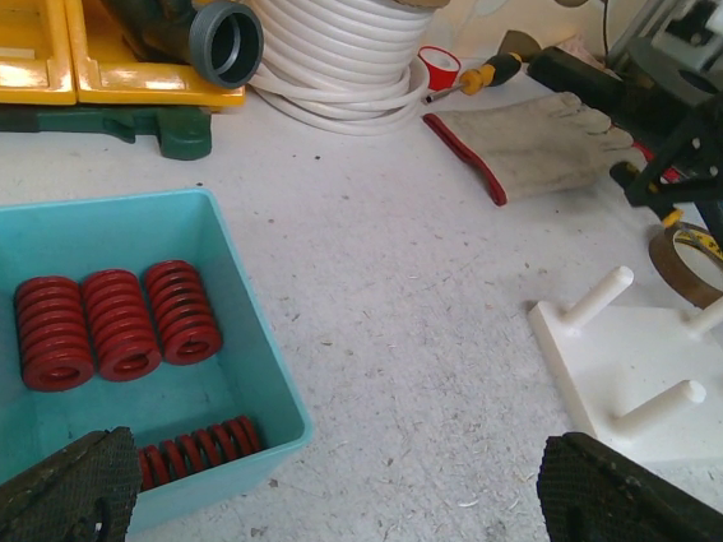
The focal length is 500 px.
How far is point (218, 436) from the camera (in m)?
0.226
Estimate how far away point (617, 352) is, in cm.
36.2
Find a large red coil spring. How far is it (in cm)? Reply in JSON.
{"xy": [54, 338], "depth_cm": 22.8}
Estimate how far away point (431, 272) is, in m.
0.373
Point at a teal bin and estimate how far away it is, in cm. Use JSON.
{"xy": [79, 239], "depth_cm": 24.6}
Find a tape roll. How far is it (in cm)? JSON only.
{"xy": [441, 64], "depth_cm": 52.9}
